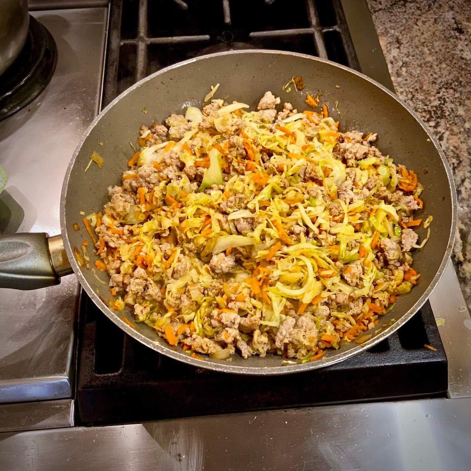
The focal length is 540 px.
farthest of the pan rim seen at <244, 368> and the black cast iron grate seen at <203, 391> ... The black cast iron grate
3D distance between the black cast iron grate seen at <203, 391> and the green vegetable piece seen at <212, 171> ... 6.9 inches
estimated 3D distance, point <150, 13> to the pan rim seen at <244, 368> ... 16.5 inches
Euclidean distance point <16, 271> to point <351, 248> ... 9.9 inches
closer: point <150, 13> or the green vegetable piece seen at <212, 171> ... The green vegetable piece seen at <212, 171>
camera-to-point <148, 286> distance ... 16.1 inches
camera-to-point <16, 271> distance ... 15.2 inches
